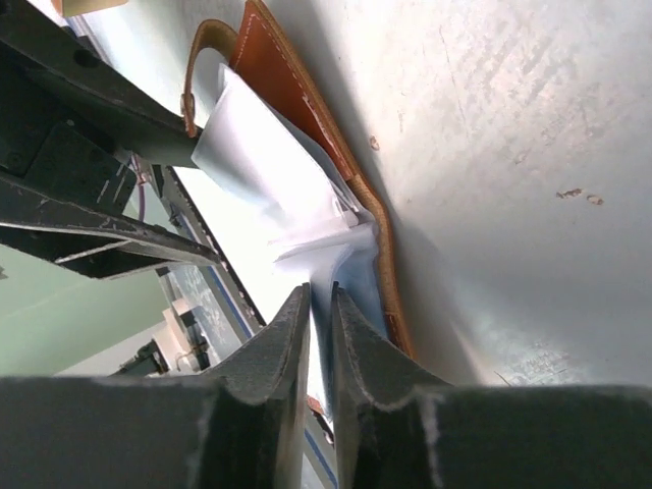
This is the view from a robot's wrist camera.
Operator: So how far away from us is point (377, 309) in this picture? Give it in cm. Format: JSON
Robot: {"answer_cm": 14.3}
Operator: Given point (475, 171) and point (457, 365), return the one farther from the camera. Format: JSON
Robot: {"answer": "point (457, 365)"}
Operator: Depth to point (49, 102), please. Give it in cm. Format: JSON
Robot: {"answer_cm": 19.1}
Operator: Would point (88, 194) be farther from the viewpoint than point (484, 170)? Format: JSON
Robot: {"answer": true}
